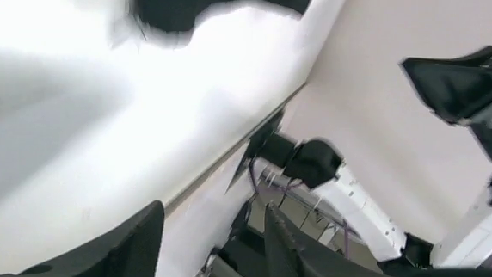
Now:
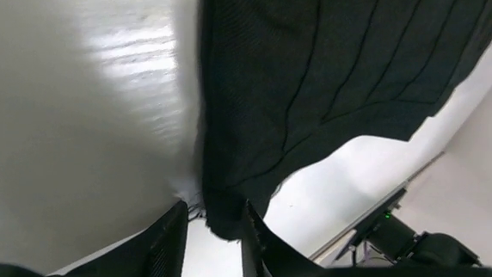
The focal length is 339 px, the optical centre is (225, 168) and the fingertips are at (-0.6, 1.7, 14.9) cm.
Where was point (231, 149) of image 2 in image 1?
out of view
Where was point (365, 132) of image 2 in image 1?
out of view
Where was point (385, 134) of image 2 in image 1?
[276, 0]
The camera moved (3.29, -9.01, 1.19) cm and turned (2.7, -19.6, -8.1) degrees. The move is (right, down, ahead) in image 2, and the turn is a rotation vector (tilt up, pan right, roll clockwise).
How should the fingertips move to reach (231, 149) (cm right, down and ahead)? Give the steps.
Same point in image 1: out of view, so can't triangulate
Depth: about 13.2 cm
Right of the camera = (x - centre x) * depth / focal length = (231 - 225) * 13.2 / 339 = 0.2 cm
Down from the camera = (y - centre y) * depth / focal length = (149 - 168) * 13.2 / 339 = -0.7 cm
Offset = (right, down, depth) - fingertips = (0.2, -0.7, 13.2) - (-0.6, 1.7, 14.9) = (0.8, -2.4, -1.7) cm
Is that point where the fingertips would close? no
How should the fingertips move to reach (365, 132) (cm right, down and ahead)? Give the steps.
Same point in image 1: out of view, so can't triangulate
Depth: about 24.0 cm
Right of the camera = (x - centre x) * depth / focal length = (365 - 225) * 24.0 / 339 = 9.9 cm
Down from the camera = (y - centre y) * depth / focal length = (132 - 168) * 24.0 / 339 = -2.5 cm
Offset = (right, down, depth) - fingertips = (9.9, -2.5, 24.0) - (-0.6, 1.7, 14.9) = (10.5, -4.2, 9.1) cm
Is that point where the fingertips would close? no
